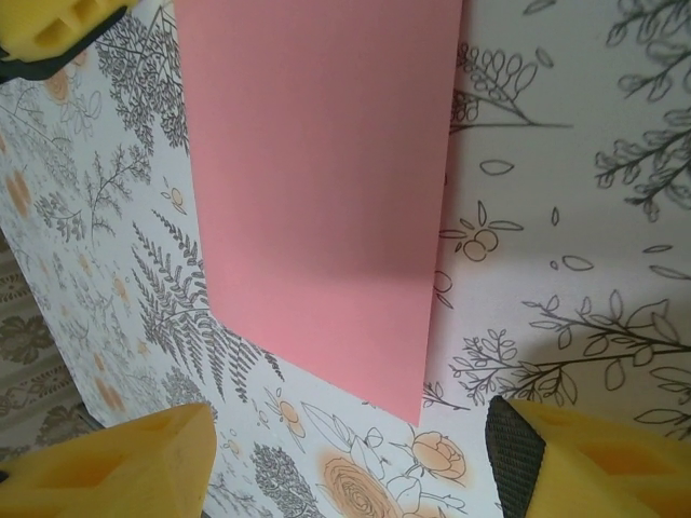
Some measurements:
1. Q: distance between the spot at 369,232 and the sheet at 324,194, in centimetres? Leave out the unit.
1.7
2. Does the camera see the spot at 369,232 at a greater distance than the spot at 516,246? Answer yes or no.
yes
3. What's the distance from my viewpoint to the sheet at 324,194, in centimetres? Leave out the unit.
11.3
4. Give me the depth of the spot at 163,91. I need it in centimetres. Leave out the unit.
15.1
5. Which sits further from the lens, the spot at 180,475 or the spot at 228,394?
spot at 228,394
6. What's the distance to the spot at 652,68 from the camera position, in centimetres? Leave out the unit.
6.2
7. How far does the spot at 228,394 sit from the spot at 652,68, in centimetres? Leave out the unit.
20.7
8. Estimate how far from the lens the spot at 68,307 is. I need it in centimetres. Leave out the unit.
38.6
